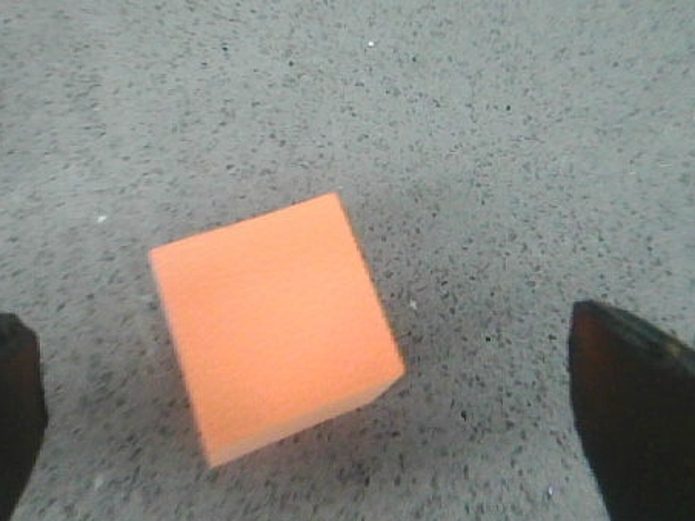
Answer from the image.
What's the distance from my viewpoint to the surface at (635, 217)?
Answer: 31.6 centimetres
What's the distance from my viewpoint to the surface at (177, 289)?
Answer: 21.8 centimetres
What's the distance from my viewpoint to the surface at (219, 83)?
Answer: 31.6 centimetres
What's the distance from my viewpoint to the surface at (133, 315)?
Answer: 27.6 centimetres
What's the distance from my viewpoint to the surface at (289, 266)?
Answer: 22.6 centimetres
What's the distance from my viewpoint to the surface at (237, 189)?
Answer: 30.1 centimetres
